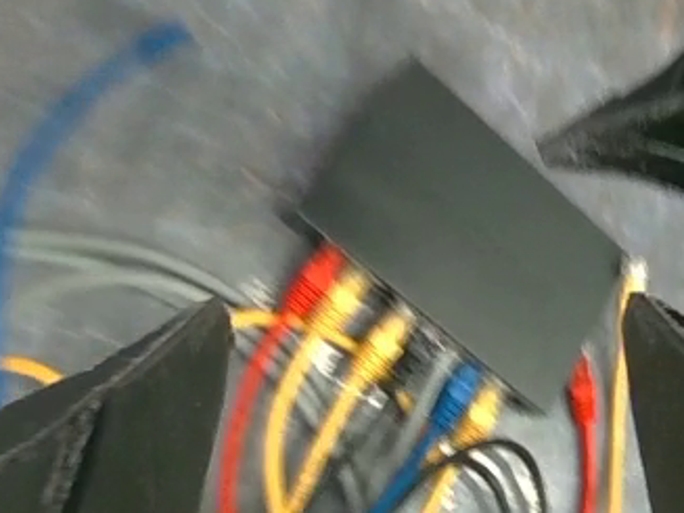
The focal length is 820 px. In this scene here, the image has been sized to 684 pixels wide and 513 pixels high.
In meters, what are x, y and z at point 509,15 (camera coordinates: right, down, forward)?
(0.093, -0.134, 0.445)

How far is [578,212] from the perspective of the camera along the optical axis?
1.356ft

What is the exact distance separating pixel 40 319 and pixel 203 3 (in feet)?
0.518

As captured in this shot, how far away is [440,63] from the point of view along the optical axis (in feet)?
1.394

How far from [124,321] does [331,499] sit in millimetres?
120

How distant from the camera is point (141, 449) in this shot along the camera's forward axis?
4.32 inches

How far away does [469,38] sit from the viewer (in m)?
0.433

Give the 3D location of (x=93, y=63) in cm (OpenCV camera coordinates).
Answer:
(-10.7, -8.3, 36.3)

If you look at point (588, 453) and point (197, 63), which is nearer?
point (197, 63)

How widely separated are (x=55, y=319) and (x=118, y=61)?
113mm

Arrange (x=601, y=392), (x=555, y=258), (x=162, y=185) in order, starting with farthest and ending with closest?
1. (x=601, y=392)
2. (x=555, y=258)
3. (x=162, y=185)

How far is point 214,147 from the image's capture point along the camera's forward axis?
37.7 centimetres

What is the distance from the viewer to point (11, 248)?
1.126 feet

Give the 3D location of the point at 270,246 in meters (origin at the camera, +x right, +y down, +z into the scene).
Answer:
(-0.031, -0.005, 0.381)

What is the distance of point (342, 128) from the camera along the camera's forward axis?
1.314 ft

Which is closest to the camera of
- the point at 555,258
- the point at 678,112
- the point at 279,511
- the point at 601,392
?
the point at 678,112

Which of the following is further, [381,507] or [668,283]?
[668,283]

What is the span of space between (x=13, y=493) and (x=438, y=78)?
34.2cm

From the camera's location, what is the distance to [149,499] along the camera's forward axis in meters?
0.113

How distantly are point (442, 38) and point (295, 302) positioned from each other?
0.166 meters

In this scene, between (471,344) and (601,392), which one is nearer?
(471,344)

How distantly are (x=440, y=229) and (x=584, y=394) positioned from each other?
0.122 meters

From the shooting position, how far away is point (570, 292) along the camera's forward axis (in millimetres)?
405
